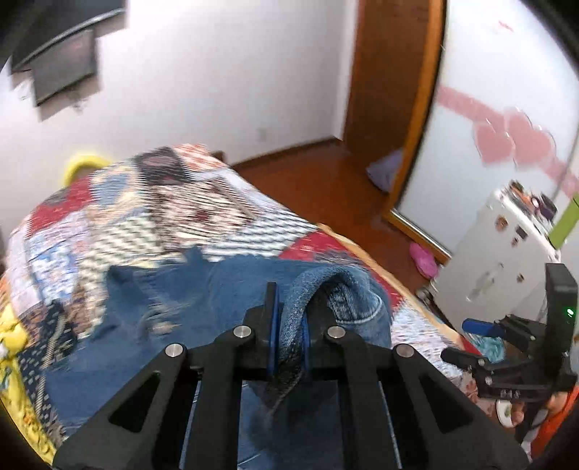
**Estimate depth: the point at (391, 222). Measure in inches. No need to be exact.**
49

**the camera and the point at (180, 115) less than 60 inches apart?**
Yes

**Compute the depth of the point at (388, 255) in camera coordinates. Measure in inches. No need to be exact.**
43

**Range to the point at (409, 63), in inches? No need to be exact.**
43

